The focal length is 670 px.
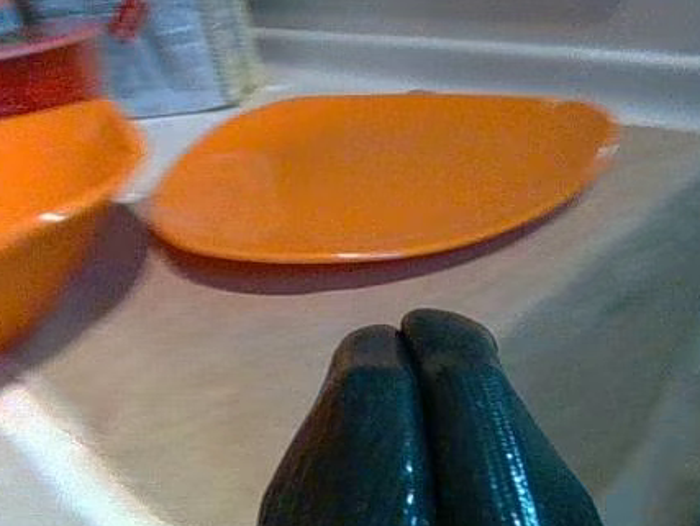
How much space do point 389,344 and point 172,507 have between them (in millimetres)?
110

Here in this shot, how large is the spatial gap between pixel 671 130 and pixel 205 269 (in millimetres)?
257

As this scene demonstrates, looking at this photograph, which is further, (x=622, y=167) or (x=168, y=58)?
(x=168, y=58)

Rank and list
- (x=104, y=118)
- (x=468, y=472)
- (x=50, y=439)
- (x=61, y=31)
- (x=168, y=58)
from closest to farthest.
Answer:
(x=468, y=472)
(x=50, y=439)
(x=104, y=118)
(x=61, y=31)
(x=168, y=58)

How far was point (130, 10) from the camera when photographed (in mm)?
470

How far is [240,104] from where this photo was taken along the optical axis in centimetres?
52.1

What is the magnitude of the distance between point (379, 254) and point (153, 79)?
0.331 metres

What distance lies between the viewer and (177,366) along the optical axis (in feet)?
0.718

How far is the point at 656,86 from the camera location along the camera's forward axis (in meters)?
0.372

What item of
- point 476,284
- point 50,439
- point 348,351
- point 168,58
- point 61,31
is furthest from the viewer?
point 168,58

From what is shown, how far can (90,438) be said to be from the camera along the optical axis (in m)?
0.193

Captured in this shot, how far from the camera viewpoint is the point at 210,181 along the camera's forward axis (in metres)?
0.343

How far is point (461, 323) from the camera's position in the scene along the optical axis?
0.088m

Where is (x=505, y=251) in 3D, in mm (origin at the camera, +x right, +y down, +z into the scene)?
(61, -4, 261)

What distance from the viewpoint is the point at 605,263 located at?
0.852ft

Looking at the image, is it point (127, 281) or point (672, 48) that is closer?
point (127, 281)

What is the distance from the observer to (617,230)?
0.884 feet

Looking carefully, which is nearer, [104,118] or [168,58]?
[104,118]

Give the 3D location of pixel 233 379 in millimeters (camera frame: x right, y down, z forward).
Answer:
(-37, 37, 210)

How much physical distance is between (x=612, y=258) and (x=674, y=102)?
15.6cm

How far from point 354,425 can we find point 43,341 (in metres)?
0.209

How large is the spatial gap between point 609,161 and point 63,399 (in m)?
0.265

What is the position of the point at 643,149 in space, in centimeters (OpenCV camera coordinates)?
(14.9, -5.7, 33.6)
